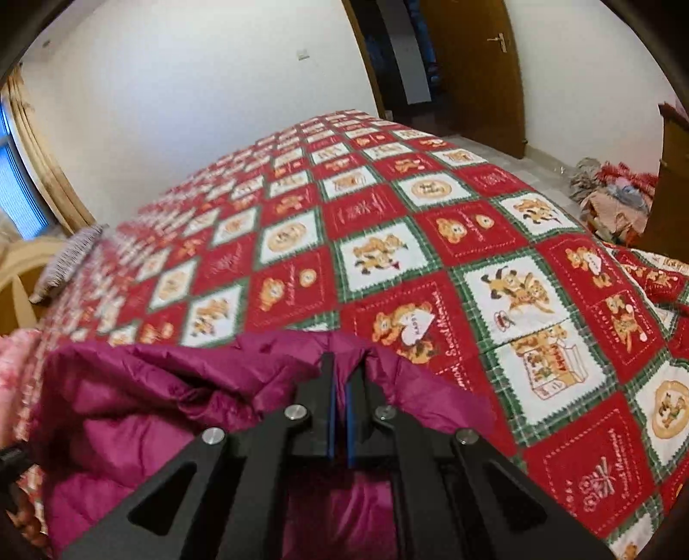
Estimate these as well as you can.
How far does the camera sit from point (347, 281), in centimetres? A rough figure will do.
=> 24
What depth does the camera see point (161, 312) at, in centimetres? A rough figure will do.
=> 31
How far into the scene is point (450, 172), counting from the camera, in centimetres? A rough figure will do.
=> 33
